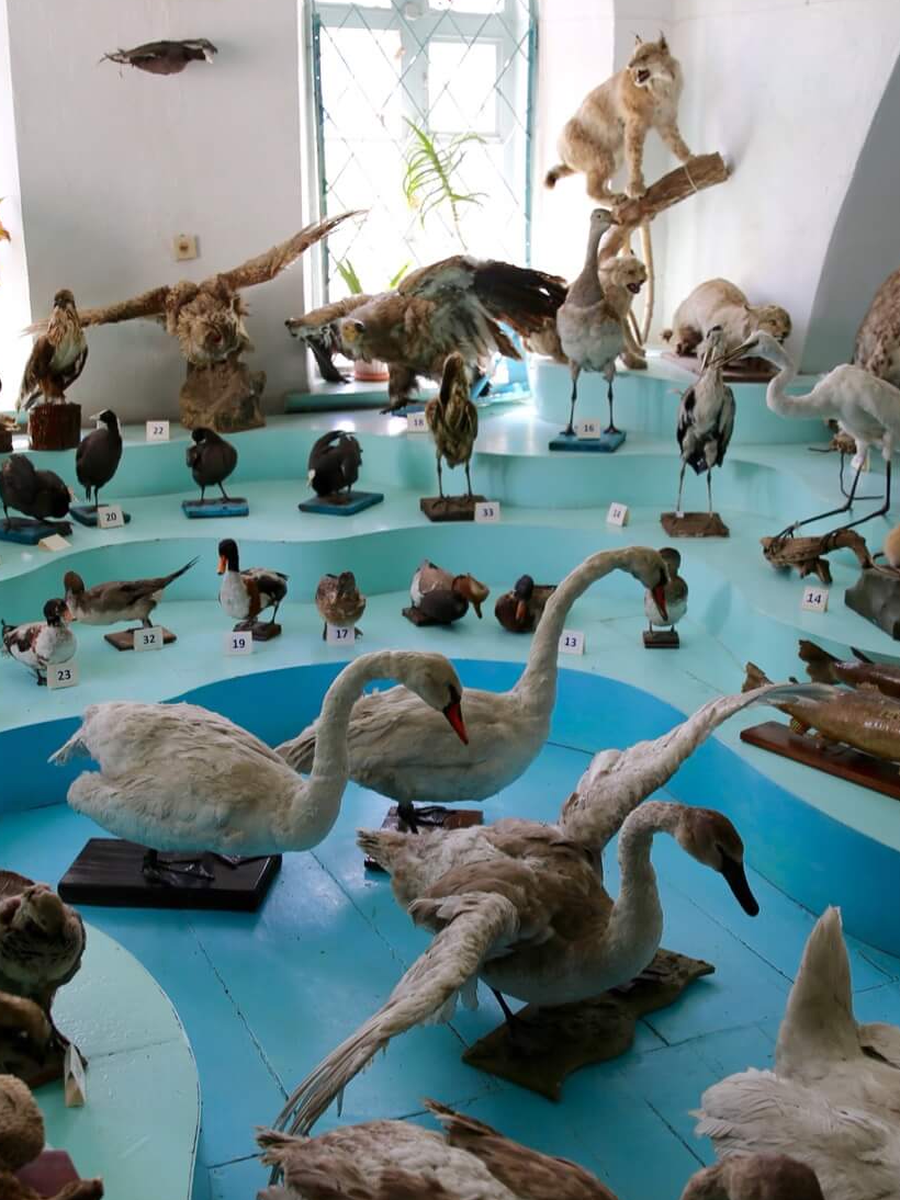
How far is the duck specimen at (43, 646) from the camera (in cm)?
448.0
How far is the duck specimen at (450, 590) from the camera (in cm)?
512.1
